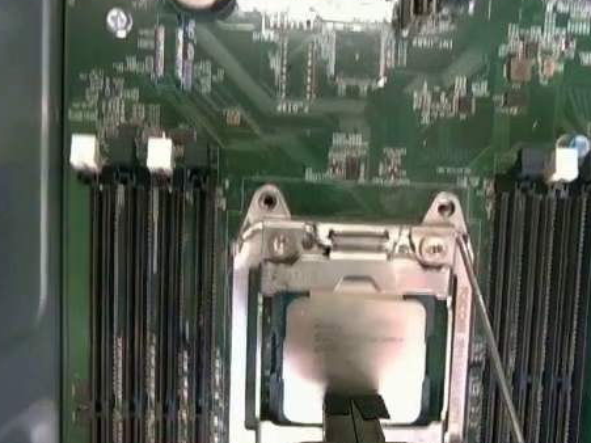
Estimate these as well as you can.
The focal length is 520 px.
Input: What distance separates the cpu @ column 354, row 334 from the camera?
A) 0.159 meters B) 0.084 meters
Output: A) 0.159 meters
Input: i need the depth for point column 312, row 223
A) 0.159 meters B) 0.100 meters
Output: A) 0.159 meters
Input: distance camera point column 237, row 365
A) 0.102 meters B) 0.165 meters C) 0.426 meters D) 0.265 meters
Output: B) 0.165 meters
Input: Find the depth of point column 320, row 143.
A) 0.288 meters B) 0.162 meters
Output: B) 0.162 meters
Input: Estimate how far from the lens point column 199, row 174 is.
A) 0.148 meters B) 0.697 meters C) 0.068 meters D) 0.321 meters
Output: A) 0.148 meters
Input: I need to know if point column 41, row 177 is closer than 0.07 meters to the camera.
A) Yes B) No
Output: B) No
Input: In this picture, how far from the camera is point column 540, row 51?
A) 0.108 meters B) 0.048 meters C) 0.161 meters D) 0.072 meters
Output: C) 0.161 meters
